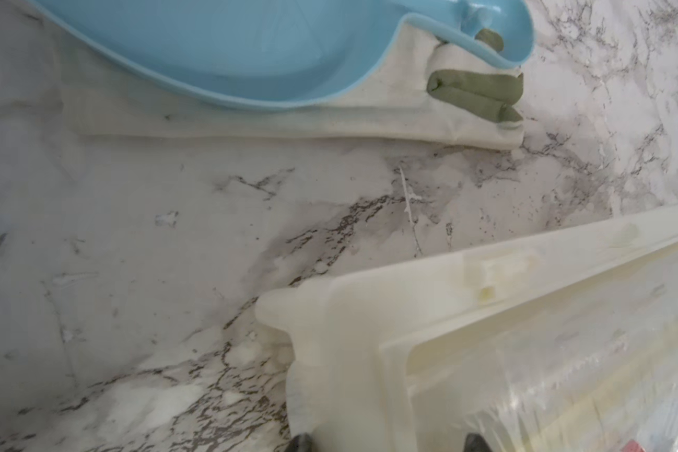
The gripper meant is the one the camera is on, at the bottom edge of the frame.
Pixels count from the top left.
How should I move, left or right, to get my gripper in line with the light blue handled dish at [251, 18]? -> Left
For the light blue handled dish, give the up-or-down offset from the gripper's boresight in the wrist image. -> 10.2 centimetres up
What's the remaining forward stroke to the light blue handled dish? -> 10.5 centimetres
